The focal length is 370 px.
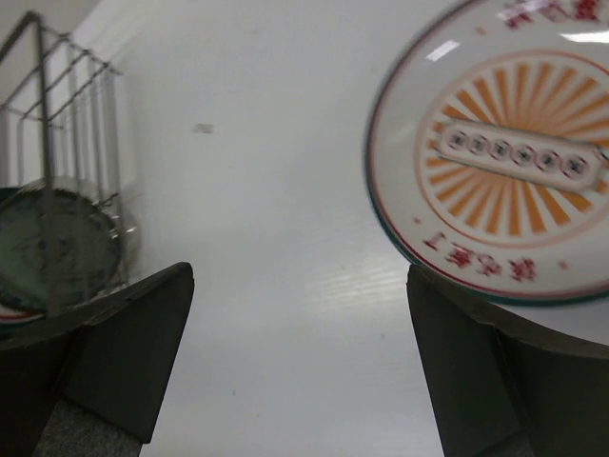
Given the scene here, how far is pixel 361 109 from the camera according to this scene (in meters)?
0.304

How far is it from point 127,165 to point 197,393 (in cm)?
30.1

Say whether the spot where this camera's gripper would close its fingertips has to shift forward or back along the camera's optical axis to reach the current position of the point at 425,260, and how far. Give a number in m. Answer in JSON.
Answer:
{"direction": "forward", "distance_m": 0.099}

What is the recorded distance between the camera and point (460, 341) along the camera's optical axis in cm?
9.6

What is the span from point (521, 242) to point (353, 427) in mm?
183

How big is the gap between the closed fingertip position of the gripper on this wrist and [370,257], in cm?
14.7

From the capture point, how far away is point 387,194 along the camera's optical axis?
0.268 meters

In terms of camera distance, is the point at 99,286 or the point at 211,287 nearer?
the point at 211,287

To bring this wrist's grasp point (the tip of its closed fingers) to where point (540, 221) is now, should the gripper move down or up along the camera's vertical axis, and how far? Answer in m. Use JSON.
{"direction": "up", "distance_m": 0.022}

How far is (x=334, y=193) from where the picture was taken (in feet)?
1.018

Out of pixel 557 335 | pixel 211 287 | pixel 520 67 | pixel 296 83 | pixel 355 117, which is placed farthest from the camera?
pixel 211 287

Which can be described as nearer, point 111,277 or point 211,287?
point 211,287

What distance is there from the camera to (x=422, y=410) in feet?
0.841

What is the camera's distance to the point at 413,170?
0.269 metres

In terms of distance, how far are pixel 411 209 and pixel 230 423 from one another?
0.263 m

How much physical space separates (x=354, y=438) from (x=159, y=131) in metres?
0.394

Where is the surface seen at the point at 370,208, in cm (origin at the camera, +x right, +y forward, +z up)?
(4.5, 29.2, 1.4)

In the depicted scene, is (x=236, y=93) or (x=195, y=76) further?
(x=195, y=76)

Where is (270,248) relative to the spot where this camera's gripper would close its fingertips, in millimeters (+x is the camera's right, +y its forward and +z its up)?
(-33, 193, -1)

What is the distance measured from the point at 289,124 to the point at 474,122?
16.2 cm

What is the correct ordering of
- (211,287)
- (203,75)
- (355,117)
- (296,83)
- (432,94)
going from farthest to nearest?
(203,75) > (211,287) > (296,83) > (355,117) > (432,94)

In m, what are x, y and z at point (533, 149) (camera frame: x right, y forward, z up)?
(0.137, 0.230, 0.047)

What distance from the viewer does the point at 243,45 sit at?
0.388 m

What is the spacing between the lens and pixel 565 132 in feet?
0.726

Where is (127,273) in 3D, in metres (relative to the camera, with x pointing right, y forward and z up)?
(-0.226, 0.453, -0.058)

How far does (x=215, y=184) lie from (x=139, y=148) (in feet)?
0.517

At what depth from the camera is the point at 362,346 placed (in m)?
0.285
